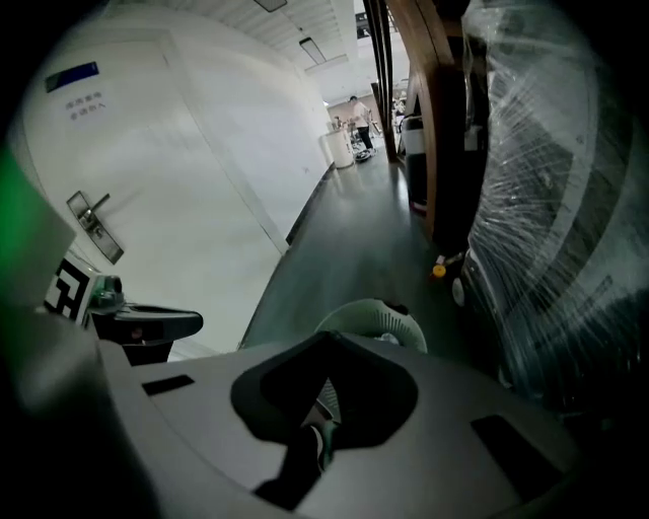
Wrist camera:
At what distance from the camera does pixel 280,137 appear? Report lengths in millimeters. Answer: 1421 millimetres, roughly.
Based on this photo, what's the distance between pixel 310,269 and pixel 196,314? Report lengths in millimeters. Answer: It's about 955 millimetres.
Pixel 364,222 vs pixel 441,293, which is nearer the lens? Answer: Going with pixel 441,293.
What's the distance to pixel 310,269 from the camera position? Report lengths in millimeters. Answer: I'd estimate 1104 millimetres.
Where along the depth axis is pixel 196,314, counting from the camera? Report lengths in millimeters. Answer: 150 millimetres.
i need the depth for pixel 221,166
Report lengths in millimeters. Answer: Depth: 789 millimetres.
How far does pixel 384,218 lie from the point of view of this shot? Report lengths in millimeters. Answer: Close to 1222 millimetres.
